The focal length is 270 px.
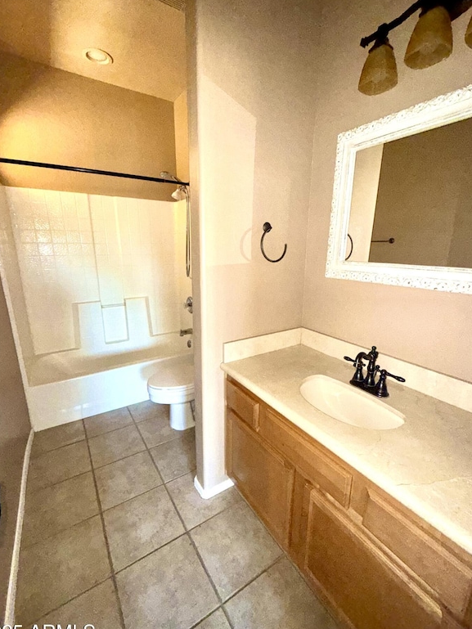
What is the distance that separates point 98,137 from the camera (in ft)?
7.93

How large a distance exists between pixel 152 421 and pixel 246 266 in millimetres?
1629

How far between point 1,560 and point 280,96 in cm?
235

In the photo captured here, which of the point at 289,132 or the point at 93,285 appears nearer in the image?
the point at 289,132

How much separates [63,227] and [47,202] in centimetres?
22

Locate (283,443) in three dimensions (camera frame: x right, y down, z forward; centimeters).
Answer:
(20, 53, 109)

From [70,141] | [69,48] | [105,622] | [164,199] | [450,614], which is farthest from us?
[164,199]

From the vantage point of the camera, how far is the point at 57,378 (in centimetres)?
221

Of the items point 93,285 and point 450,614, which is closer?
point 450,614

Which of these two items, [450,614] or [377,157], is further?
[377,157]

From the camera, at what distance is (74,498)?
1556mm

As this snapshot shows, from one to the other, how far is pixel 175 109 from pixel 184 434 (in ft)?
9.98

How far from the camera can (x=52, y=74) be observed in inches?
85.8

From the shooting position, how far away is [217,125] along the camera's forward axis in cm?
114

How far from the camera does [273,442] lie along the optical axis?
1146 mm

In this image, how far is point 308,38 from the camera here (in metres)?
1.32

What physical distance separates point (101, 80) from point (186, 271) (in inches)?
69.9

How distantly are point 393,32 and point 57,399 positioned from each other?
9.68 feet

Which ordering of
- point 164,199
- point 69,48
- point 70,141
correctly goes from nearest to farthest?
point 69,48 → point 70,141 → point 164,199

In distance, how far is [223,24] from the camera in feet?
3.56

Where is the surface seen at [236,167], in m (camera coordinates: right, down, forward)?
(0.01, -0.67, 1.22)

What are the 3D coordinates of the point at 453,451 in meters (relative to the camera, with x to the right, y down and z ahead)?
(0.66, 0.42, 0.80)

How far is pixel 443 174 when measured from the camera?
102 centimetres
